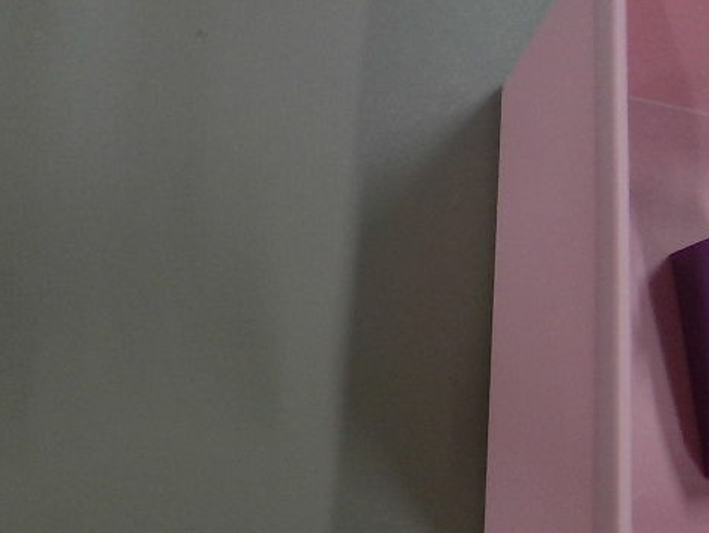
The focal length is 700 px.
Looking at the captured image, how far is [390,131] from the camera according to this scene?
30.2cm

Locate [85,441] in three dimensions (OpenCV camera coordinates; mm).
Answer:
(-95, 62, 241)

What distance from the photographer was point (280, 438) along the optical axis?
10.10 inches

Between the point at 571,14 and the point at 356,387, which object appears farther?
the point at 356,387

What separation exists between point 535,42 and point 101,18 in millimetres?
175

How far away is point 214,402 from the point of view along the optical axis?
0.836 ft

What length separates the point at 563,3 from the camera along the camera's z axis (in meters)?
0.253

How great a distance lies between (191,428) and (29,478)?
0.187 feet

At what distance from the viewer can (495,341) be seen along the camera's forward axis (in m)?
0.277

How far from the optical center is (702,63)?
1.009 ft

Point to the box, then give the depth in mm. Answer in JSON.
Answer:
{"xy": [553, 313], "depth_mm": 224}

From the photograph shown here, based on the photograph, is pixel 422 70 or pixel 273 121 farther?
pixel 422 70

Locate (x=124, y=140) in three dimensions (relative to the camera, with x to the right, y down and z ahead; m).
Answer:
(-0.091, -0.050, 0.276)

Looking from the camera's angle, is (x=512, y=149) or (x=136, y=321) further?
(x=512, y=149)

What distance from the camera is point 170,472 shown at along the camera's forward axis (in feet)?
0.804

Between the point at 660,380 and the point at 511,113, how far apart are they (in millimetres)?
127

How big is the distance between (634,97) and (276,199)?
0.175m

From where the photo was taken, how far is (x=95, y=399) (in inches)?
9.69
